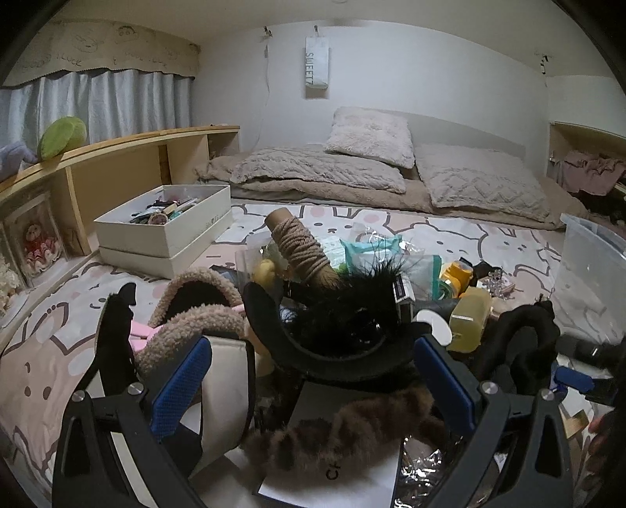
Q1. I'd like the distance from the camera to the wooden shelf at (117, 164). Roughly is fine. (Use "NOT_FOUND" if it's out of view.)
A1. 646 mm

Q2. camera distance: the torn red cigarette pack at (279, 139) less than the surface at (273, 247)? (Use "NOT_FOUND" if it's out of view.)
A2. NOT_FOUND

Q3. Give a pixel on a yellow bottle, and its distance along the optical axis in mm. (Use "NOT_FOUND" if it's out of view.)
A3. (469, 321), 219 mm

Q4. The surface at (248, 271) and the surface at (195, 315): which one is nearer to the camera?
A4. The surface at (195, 315)

